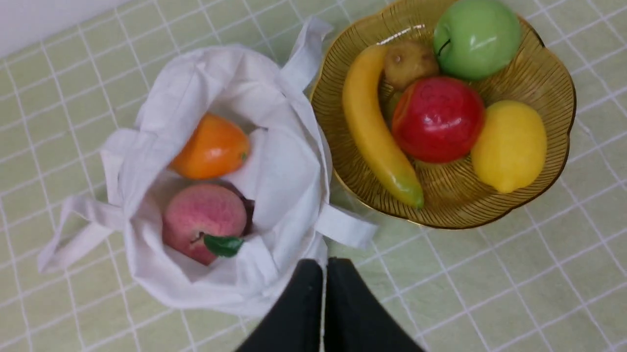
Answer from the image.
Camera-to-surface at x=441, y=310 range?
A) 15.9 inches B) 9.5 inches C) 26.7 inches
A
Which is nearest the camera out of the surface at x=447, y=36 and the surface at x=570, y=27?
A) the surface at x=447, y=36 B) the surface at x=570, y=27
A
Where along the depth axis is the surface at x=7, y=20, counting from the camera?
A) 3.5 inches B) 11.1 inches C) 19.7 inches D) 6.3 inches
C
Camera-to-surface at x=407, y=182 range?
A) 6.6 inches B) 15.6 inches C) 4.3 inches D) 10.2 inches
B
